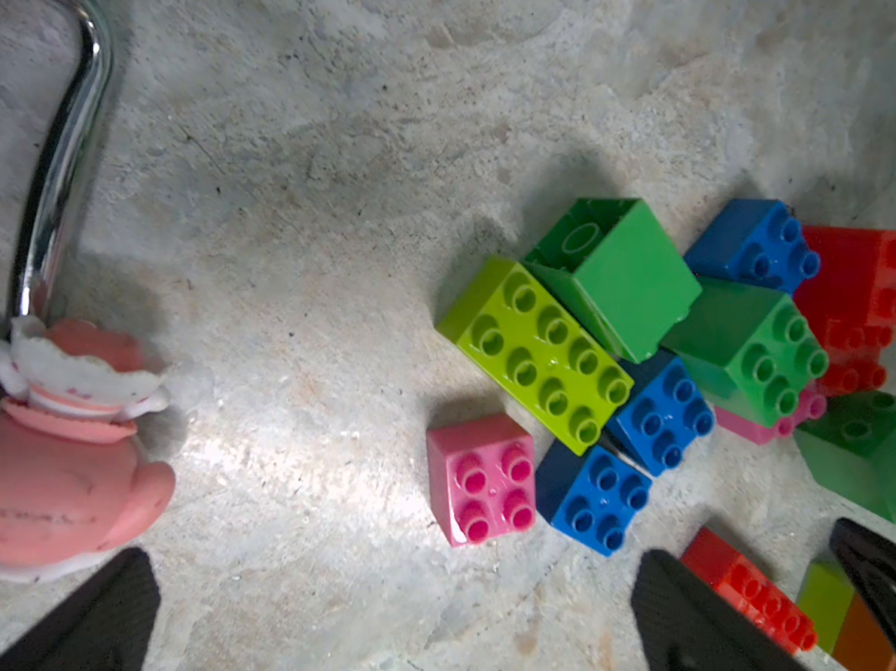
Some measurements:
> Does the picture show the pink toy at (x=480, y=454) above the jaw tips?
yes
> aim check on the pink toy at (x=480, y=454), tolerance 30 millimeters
no
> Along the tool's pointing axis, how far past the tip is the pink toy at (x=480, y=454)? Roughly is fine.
60 millimeters
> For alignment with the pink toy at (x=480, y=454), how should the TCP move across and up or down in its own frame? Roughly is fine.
right 28 millimeters, down 34 millimeters
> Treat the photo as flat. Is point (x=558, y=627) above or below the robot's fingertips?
below
